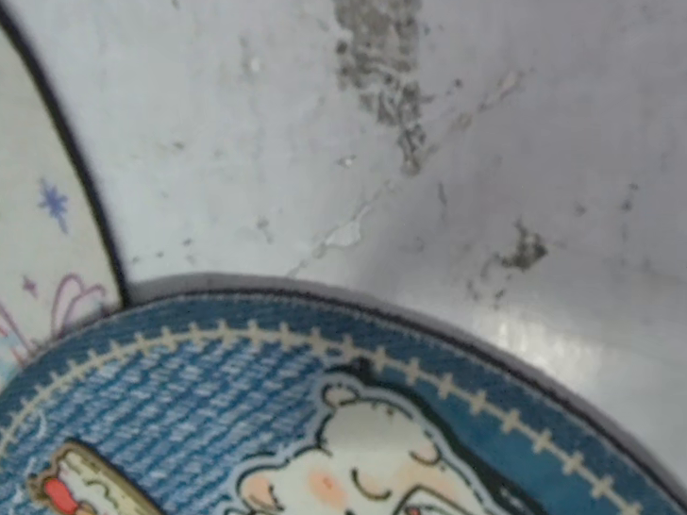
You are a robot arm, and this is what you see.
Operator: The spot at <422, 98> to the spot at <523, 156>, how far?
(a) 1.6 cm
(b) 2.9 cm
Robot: a
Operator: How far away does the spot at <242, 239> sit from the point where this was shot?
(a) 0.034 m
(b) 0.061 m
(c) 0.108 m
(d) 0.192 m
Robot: c
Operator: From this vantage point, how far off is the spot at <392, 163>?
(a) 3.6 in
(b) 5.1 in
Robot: a
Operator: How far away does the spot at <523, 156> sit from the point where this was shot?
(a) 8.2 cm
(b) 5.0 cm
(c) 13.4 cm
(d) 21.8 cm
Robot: a
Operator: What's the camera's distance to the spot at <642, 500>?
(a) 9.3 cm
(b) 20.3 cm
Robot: a
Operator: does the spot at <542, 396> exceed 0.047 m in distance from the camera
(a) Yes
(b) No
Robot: a
